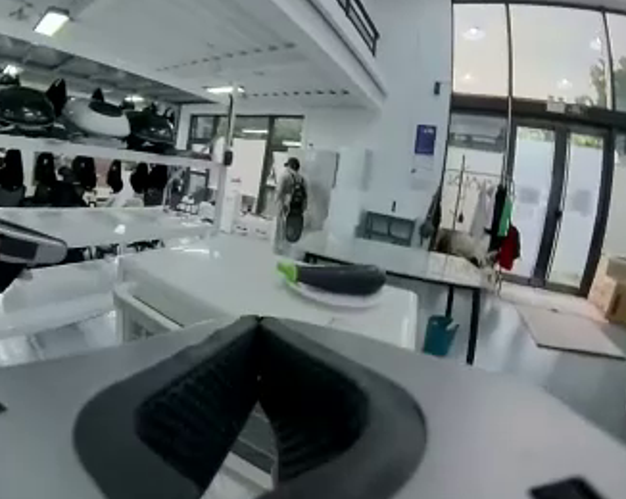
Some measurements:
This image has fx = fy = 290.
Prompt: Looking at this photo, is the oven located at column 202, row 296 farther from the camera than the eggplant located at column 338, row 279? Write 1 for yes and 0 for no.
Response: 0

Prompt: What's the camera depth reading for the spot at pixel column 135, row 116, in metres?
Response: 1.22

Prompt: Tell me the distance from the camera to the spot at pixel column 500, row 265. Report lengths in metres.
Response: 3.85

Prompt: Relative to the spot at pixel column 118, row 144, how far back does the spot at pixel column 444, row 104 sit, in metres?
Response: 2.74

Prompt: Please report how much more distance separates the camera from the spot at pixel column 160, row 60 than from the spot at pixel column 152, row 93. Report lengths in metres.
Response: 1.63

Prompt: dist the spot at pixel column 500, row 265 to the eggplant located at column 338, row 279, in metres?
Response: 4.29

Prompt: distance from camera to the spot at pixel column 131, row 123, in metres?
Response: 1.19

